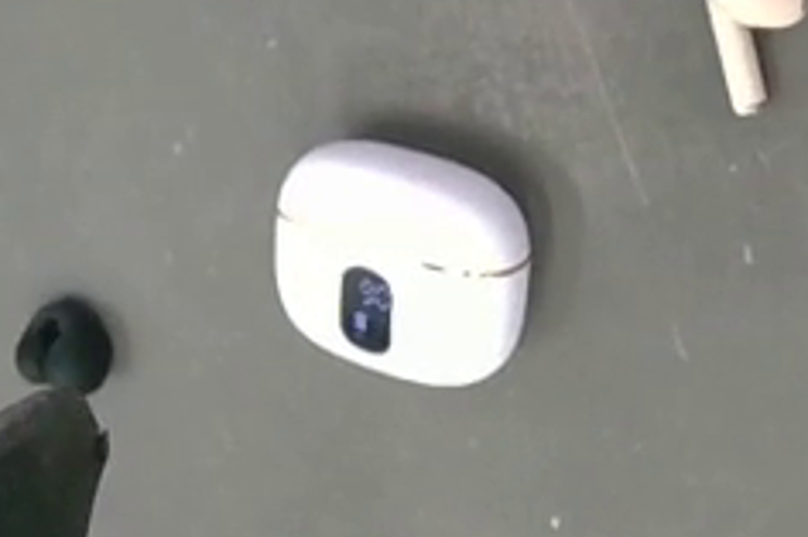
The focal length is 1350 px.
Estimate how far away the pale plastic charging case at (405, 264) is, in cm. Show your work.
Physical span ≈ 5.2 cm
Edges: (278, 229), (525, 297)
Apparent span = √((525 - 278)² + (297 - 229)²) = 256 px
Depth = focal length · physical span / apparent span = 1350 · 5.2 / 256 = 27.4 cm
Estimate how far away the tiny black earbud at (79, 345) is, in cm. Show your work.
Physical span ≈ 2.4 cm
Edges: (21, 335), (113, 351)
Apparent span = √((113 - 21)² + (351 - 335)²) = 93 px
Depth = focal length · physical span / apparent span = 1350 · 2.4 / 93 = 34.8 cm
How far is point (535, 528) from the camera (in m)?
0.290
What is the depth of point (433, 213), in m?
0.251
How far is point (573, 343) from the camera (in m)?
0.271
